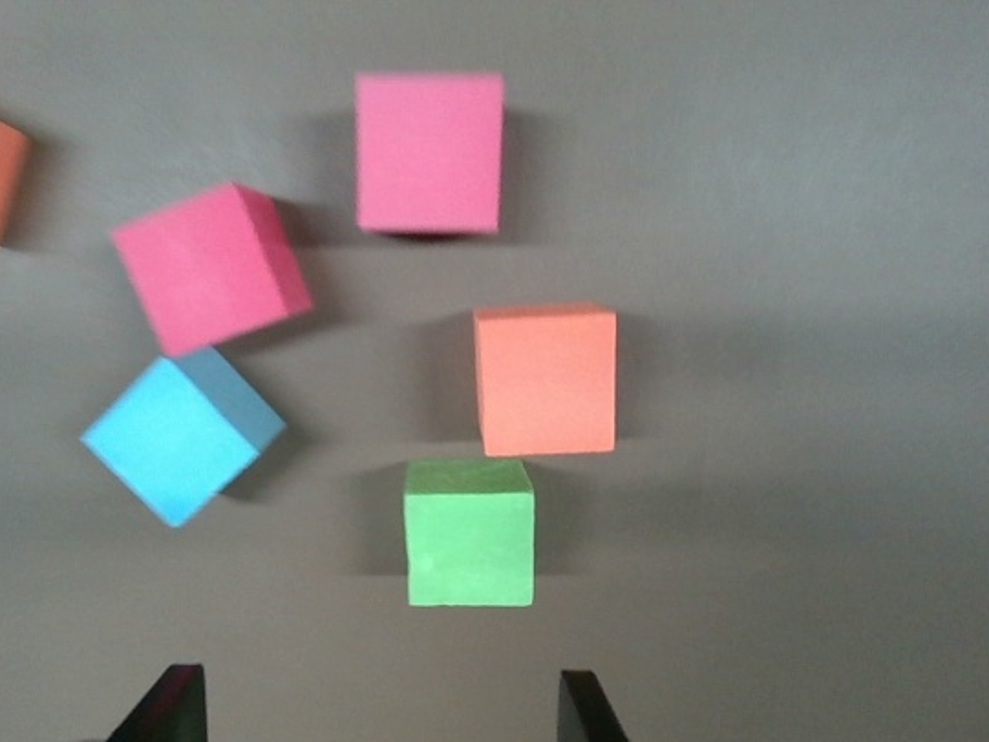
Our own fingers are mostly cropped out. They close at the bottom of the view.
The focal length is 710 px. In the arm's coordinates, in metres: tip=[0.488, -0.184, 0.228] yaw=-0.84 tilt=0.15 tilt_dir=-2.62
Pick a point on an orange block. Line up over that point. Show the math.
Orange block: at (543, 355)
Where the gripper would land: (415, 492)
Offset right in the picture ≈ 0.059 m
Offset up in the picture ≈ 0.064 m
Picture right, in the arm's axes = (cos(yaw), sin(yaw)) = (cos(-0.84), sin(-0.84)) = (0.667, -0.745)
Picture up, in the arm's axes = (-sin(yaw), cos(yaw)) = (0.745, 0.667)
Move = offset right * picture right + offset up * picture up = 0.059 * (0.667, -0.745) + 0.064 * (0.745, 0.667) = (0.087, -0.001) m
Target = tip + move = (0.488, -0.184) + (0.087, -0.001) = (0.575, -0.185) m
Length of the move = sqrt(0.087^2 + (-0.001)^2) = 0.087 m
Lined up before moving (within 0.02 m)? 0.087 >= 0.02, so no
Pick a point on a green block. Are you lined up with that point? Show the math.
Green block: at (467, 507)
Where the gripper would land: (415, 492)
Offset right in the picture ≈ 0.024 m
Offset up in the picture ≈ -0.007 m
Picture right, in the arm's axes = (cos(yaw), sin(yaw)) = (cos(-0.84), sin(-0.84)) = (0.667, -0.745)
Picture up, in the arm's axes = (-sin(yaw), cos(yaw)) = (0.745, 0.667)
Move = offset right * picture right + offset up * picture up = 0.024 * (0.667, -0.745) + (-0.007) * (0.745, 0.667) = (0.011, -0.023) m
Target = tip + move = (0.488, -0.184) + (0.011, -0.023) = (0.499, -0.207) m
Length of the move = sqrt(0.011^2 + (-0.023)^2) = 0.025 m
Lined up (within 0.02 m)? 0.025 >= 0.02, so no
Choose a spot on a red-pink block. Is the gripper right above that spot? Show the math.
Red-pink block: at (211, 264)
Where the gripper would land: (415, 492)
Offset right in the picture ≈ -0.086 m
Offset up in the picture ≈ 0.106 m
Picture right, in the arm's axes = (cos(yaw), sin(yaw)) = (cos(-0.84), sin(-0.84)) = (0.667, -0.745)
Picture up, in the arm's axes = (-sin(yaw), cos(yaw)) = (0.745, 0.667)
Move = offset right * picture right + offset up * picture up = -0.086 * (0.667, -0.745) + 0.106 * (0.745, 0.667) = (0.022, 0.135) m
Target = tip + move = (0.488, -0.184) + (0.022, 0.135) = (0.510, -0.049) m
Length of the move = sqrt(0.022^2 + 0.135^2) = 0.137 m
Lined up (within 0.02 m)? 0.137 >= 0.02, so no
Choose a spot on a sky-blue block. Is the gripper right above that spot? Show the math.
Sky-blue block: at (191, 424)
Where the gripper would land: (415, 492)
Offset right in the picture ≈ -0.103 m
Offset up in the picture ≈ 0.035 m
Picture right, in the arm's axes = (cos(yaw), sin(yaw)) = (cos(-0.84), sin(-0.84)) = (0.667, -0.745)
Picture up, in the arm's axes = (-sin(yaw), cos(yaw)) = (0.745, 0.667)
Move = offset right * picture right + offset up * picture up = -0.103 * (0.667, -0.745) + 0.035 * (0.745, 0.667) = (-0.043, 0.100) m
Target = tip + move = (0.488, -0.184) + (-0.043, 0.100) = (0.445, -0.084) m
Length of the move = sqrt((-0.043)^2 + 0.100^2) = 0.109 m
Lined up (within 0.02 m)? 0.109 >= 0.02, so no
